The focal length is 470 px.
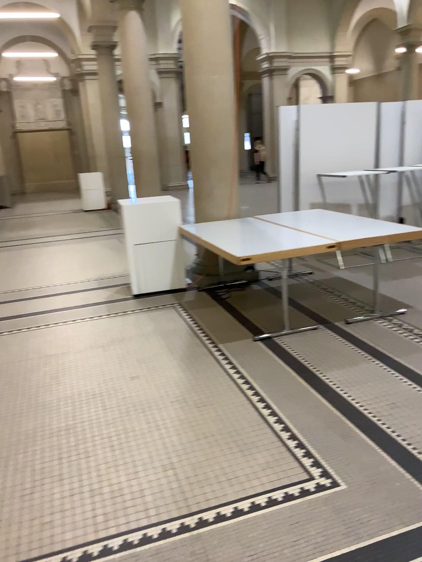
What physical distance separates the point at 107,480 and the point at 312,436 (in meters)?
1.06

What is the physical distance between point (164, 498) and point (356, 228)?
9.69 feet

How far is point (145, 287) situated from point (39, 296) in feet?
3.70

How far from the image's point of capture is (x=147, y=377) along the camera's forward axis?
323cm

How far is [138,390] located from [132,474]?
81 centimetres

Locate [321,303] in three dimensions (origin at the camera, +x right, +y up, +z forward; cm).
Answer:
(104, -26, 439)

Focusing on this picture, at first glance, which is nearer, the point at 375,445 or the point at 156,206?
the point at 375,445

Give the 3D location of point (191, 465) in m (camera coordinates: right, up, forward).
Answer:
(-0.09, -0.95, 2.32)

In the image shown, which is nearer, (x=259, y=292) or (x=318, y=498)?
(x=318, y=498)

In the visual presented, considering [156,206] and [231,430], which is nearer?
[231,430]

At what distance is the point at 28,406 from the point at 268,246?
6.63 ft

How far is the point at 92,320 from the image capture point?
436cm

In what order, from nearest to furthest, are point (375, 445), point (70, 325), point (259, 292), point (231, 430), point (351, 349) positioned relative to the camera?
point (375, 445) → point (231, 430) → point (351, 349) → point (70, 325) → point (259, 292)

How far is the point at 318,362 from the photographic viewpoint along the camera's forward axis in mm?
3273

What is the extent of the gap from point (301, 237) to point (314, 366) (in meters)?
1.17

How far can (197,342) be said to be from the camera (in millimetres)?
3758

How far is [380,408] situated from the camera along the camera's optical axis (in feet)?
8.74

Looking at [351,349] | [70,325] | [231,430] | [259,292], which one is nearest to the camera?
[231,430]

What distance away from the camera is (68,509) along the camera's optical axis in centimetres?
209

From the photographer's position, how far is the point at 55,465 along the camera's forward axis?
7.81ft

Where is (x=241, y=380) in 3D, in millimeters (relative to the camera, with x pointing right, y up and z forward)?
(211, -698, 3107)

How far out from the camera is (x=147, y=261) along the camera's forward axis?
4.88 metres

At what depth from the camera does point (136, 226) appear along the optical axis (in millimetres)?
4875
